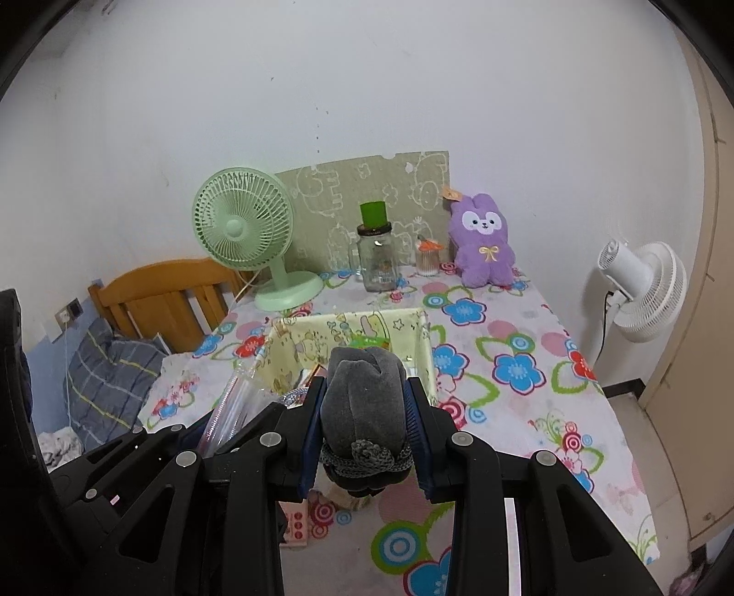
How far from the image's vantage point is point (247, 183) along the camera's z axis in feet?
1.396

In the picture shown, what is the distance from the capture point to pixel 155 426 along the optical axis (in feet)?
1.109

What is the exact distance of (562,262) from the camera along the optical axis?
64.8 cm

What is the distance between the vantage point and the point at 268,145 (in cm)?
57.5

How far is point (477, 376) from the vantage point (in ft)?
1.177

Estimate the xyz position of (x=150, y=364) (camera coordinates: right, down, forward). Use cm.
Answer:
(-75.5, 17.7, 77.4)

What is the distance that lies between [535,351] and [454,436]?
380mm

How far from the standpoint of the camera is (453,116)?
19.74 inches

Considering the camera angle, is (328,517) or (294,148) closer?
(328,517)

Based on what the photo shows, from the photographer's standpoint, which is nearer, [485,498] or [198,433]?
[485,498]

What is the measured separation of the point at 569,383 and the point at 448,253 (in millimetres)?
458

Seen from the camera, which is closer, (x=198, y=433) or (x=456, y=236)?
(x=198, y=433)

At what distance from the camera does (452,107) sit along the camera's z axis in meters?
0.489

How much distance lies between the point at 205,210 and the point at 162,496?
535mm

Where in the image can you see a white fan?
[642,294]

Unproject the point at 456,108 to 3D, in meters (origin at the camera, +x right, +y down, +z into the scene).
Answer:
(0.206, -0.464, 0.489)

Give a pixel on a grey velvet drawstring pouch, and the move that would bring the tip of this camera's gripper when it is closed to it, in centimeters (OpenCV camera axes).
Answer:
(363,413), offset (-0.2, -0.4, -4.1)

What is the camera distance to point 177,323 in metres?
0.871

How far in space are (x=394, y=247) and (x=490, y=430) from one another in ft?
1.312
